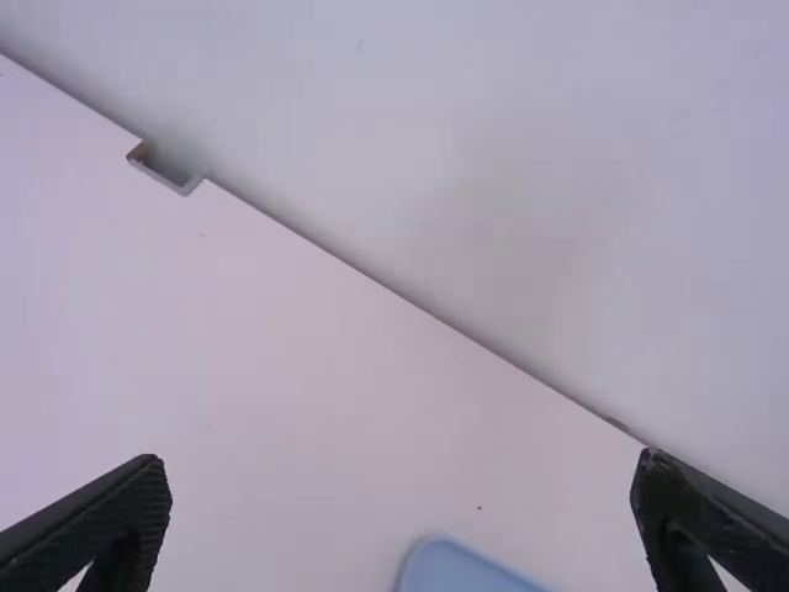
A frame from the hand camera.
> Starting from the current fingertip position, how should the arm move in the gripper frame to reach the blue tray near (x=439, y=566)?
Right 3.4 cm / down 29.7 cm / forward 19.1 cm
